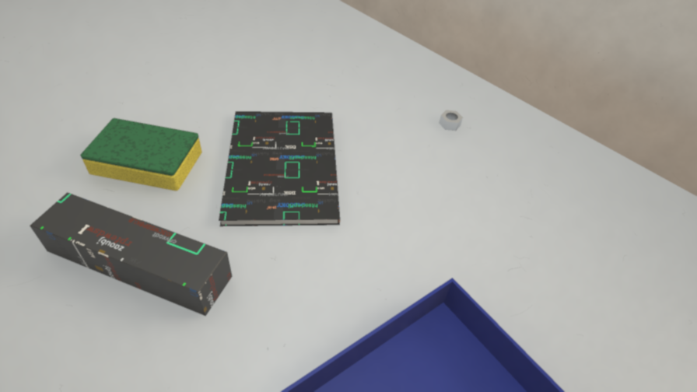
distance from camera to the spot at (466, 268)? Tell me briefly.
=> 47.0 centimeters, roughly.
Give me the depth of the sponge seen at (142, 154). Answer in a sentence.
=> I'd estimate 50.7 centimeters.
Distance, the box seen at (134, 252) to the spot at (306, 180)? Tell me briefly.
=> Approximately 19.4 centimeters.
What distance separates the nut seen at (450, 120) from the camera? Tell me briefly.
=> Depth: 61.3 centimeters.
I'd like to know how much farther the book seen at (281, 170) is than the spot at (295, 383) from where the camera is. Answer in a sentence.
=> The gap is 19.1 centimeters.
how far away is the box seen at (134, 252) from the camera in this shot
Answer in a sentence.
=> The camera is 40.8 centimeters from the box seen at (134, 252).
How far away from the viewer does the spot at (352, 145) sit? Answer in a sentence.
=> The spot at (352, 145) sits about 58.7 centimeters away.
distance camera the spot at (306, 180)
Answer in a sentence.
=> I'd say 52.5 centimeters.
